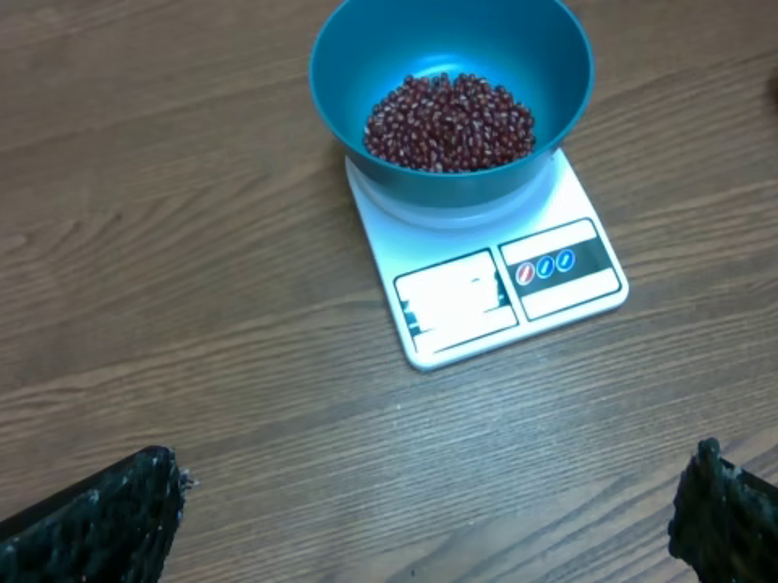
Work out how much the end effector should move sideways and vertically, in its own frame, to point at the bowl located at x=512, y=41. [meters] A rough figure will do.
right by 0.05 m, up by 0.07 m

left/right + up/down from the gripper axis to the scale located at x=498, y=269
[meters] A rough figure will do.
right by 0.04 m, down by 0.07 m

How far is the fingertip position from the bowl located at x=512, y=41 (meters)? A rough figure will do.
0.34 m

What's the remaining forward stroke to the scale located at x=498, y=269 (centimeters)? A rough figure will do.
25 cm

